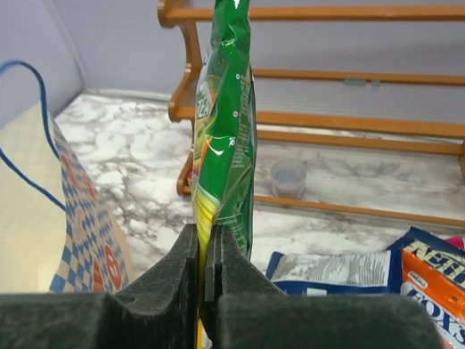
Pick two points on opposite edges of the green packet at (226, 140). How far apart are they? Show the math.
Actual size ≈ 2.5 cm
Edge pixels: (194, 139), (256, 142)
Apparent size = sqrt((256 - 194)^2 + (142 - 139)^2) = 62 px
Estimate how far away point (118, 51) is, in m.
0.832
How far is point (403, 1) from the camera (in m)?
0.445
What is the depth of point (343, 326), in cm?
3.3
